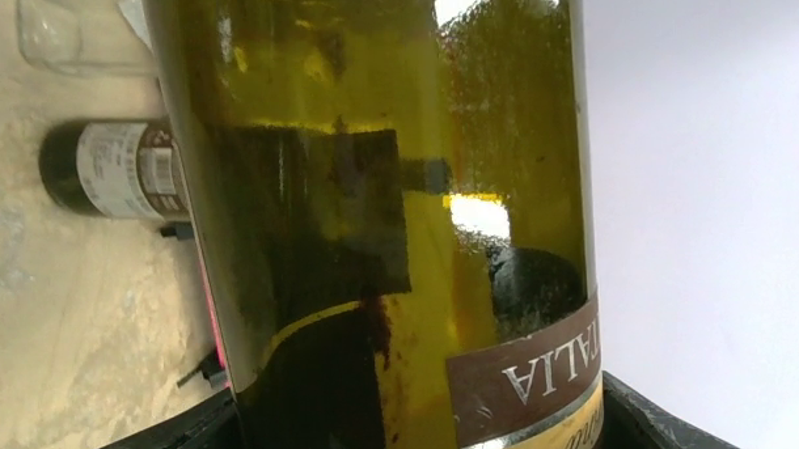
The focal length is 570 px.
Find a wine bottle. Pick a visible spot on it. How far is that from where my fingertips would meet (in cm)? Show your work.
Where the fingertips would meet: pixel (435, 380), depth ≈ 14.8 cm
Wine bottle: pixel (366, 83), depth ≈ 7.5 cm
Ahead = object depth − fingertip depth = 7.5 − 14.8 = -7.3 cm
Right of the fingertips ≈ -0.6 cm
Down from the fingertips ≈ -5.2 cm
Distance = √(ahead² + right² + down²) = √((-7.3)² + (-0.6)² + (-5.2)²) = 9.0 cm
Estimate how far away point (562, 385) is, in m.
0.091
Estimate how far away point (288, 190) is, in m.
0.079
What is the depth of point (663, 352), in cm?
76.1
